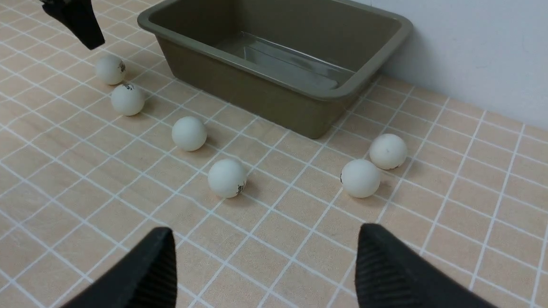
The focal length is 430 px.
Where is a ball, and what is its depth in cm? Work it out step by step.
Location: (361, 174)
Opposite edges: (340, 178), (380, 178)
Size in pixels = 380 − 340 = 40 px
Actual size ≈ 3.9 cm
Distance from the camera = focal length × actual size / size in pixels = 430 × 3.9 / 40 = 41.9 cm
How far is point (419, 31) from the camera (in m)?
0.570
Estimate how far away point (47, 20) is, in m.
0.729
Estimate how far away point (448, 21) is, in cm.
54.1
